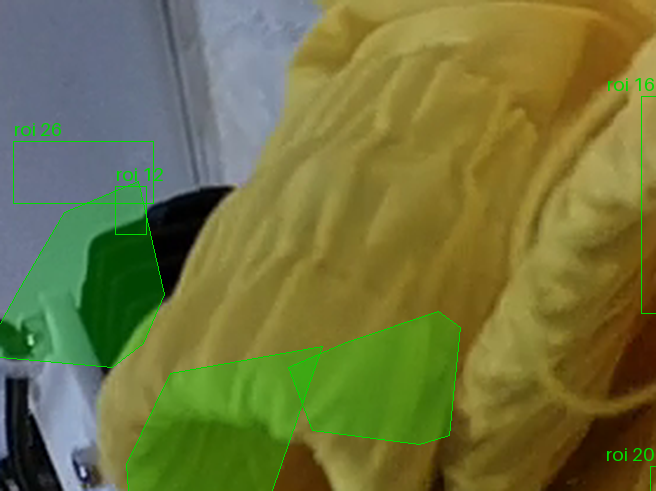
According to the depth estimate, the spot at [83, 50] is 283 mm from the camera.
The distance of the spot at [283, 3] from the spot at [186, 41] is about 84 mm.
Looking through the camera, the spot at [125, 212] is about 335 mm away.
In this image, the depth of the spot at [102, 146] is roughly 309 mm.
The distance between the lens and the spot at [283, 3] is 240 mm.
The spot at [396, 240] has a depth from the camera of 82 mm.
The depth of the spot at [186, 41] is 312 mm.
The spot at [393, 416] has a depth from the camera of 80 mm.
